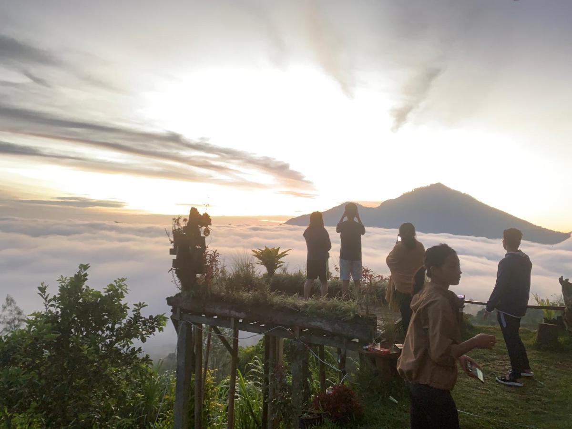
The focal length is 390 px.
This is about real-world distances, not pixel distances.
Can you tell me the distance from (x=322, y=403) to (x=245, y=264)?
3.70 m

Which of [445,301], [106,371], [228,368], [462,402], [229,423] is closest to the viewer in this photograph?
[445,301]

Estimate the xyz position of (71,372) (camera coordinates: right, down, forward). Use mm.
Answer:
(-6177, 4545, 11156)

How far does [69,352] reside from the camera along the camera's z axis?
11.4m

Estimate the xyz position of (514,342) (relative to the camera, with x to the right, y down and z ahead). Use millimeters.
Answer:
(4755, 2678, 8086)

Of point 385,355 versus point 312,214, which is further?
point 312,214

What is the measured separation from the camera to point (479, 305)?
14.2 m

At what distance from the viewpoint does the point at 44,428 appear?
11.1 m

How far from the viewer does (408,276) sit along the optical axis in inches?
298

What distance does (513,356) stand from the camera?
8305mm

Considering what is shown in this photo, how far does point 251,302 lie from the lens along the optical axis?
28.0 feet

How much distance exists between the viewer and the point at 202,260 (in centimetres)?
918

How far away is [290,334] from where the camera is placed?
8203 mm

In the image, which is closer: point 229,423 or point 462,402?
point 462,402

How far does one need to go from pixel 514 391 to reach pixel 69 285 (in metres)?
12.4

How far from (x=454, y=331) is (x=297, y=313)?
16.0ft

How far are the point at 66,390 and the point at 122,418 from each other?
2.26m

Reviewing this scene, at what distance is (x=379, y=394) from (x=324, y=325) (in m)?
2.35

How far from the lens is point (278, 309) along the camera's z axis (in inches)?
326

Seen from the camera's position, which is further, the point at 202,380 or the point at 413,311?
the point at 202,380

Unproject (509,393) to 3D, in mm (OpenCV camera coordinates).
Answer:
(4738, 3789, 8211)

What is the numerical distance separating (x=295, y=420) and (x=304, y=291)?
2.97 meters

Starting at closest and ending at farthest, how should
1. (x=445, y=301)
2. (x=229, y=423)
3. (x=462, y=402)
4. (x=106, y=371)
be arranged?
(x=445, y=301), (x=462, y=402), (x=229, y=423), (x=106, y=371)
